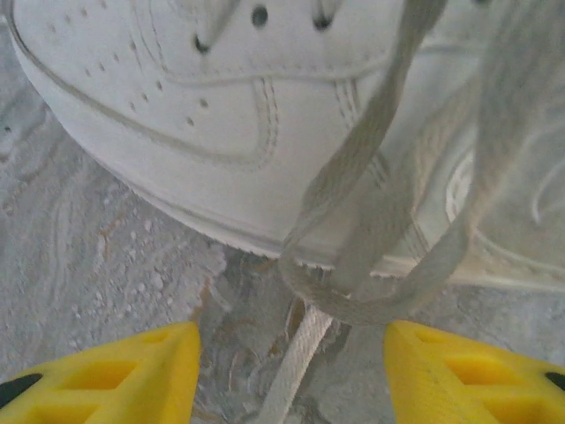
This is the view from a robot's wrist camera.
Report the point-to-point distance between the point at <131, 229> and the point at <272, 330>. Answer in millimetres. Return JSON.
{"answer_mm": 70}
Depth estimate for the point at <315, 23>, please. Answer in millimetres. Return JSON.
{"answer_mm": 60}
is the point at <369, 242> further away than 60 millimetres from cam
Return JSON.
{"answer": true}
